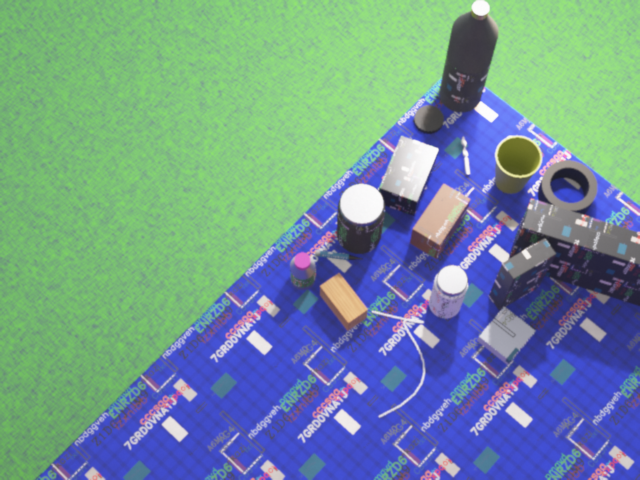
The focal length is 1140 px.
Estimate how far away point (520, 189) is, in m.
2.240
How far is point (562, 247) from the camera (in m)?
2.048
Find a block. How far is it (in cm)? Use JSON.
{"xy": [343, 301], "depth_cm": 211.4}
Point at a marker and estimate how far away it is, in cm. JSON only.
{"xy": [336, 255], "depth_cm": 219.0}
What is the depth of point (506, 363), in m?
2.118
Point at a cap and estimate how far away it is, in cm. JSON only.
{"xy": [428, 119], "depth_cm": 230.1}
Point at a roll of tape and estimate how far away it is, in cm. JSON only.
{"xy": [573, 174], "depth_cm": 224.4}
